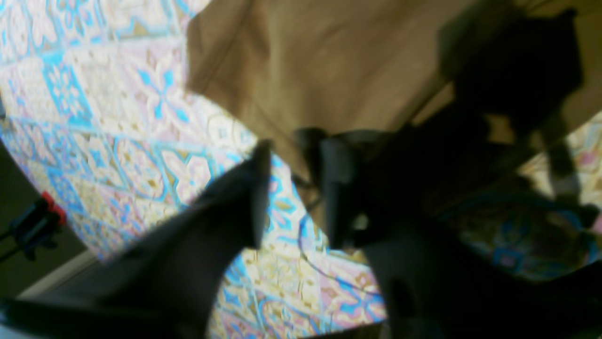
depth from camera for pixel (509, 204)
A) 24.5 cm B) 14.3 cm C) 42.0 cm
B)
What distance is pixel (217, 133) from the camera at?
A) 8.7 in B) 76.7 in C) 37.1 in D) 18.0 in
A)
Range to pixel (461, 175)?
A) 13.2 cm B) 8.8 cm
A)
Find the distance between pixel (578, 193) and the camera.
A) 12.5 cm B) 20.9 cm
A)
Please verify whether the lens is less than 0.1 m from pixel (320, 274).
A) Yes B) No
B)
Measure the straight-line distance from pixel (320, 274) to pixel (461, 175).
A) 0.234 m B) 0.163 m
B)
